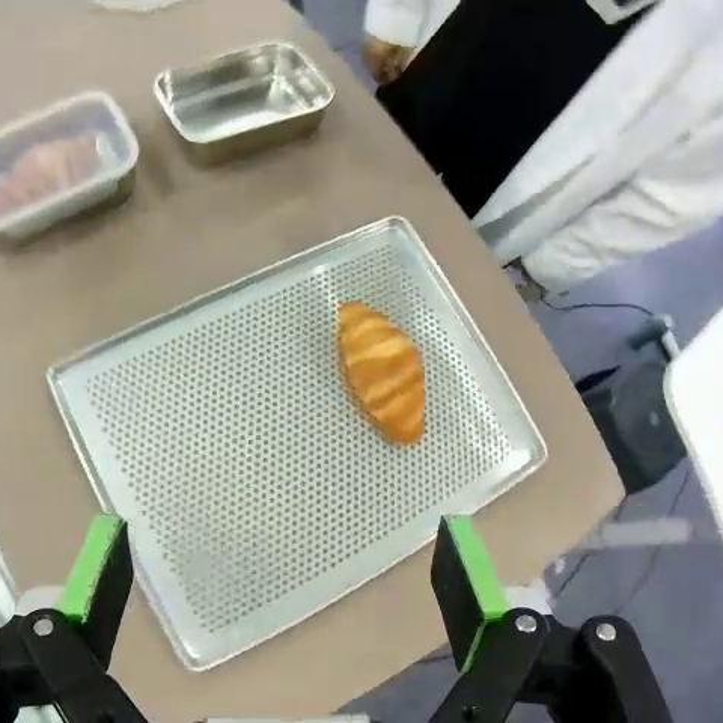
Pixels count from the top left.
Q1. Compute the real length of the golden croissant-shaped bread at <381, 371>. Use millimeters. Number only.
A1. 117

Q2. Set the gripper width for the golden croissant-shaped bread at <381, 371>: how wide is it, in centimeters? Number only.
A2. 7.6

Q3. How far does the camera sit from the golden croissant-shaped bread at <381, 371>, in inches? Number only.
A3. 19.0

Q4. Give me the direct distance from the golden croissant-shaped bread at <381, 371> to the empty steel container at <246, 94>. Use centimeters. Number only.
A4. 39.2

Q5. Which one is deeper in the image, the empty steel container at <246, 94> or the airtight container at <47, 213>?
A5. empty steel container

